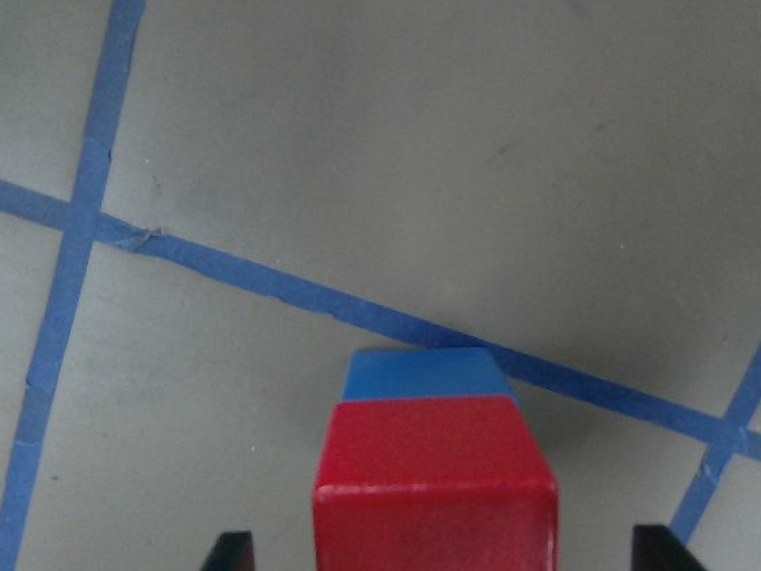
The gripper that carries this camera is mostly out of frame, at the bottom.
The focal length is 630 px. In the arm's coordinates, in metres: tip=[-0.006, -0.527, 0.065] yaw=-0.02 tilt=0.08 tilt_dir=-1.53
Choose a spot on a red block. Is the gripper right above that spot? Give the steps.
Red block: at (436, 495)
Spot straight below the gripper: (439, 547)
Offset right in the picture ≈ -0.003 m
Offset up in the picture ≈ 0.027 m
Picture right, in the arm's axes = (cos(yaw), sin(yaw)) = (cos(-0.02), sin(-0.02)) = (1.000, -0.020)
Picture up, in the arm's axes = (-sin(yaw), cos(yaw)) = (0.020, 1.000)
Move = offset right × picture right + offset up × picture up = -0.003 × (1.000, -0.020) + 0.027 × (0.020, 1.000) = (-0.002, 0.027) m
New position = tip + move = (-0.006, -0.527) + (-0.002, 0.027) = (-0.008, -0.500) m
Distance to move = √((-0.002)² + 0.027²) = 0.027 m
Lined up (within 0.02 m)? 0.027 ≥ 0.02, so no
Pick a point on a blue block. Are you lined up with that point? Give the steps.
Blue block: at (451, 370)
Spot straight below the gripper: (439, 547)
Offset right in the picture ≈ 0.007 m
Offset up in the picture ≈ 0.035 m
Picture right, in the arm's axes = (cos(yaw), sin(yaw)) = (cos(-0.02), sin(-0.02)) = (1.000, -0.020)
Picture up, in the arm's axes = (-sin(yaw), cos(yaw)) = (0.020, 1.000)
Move = offset right × picture right + offset up × picture up = 0.007 × (1.000, -0.020) + 0.035 × (0.020, 1.000) = (0.008, 0.035) m
New position = tip + move = (-0.006, -0.527) + (0.008, 0.035) = (0.002, -0.492) m
Distance to move = √(0.008² + 0.035²) = 0.036 m
Lined up (within 0.02 m)? 0.036 ≥ 0.02, so no
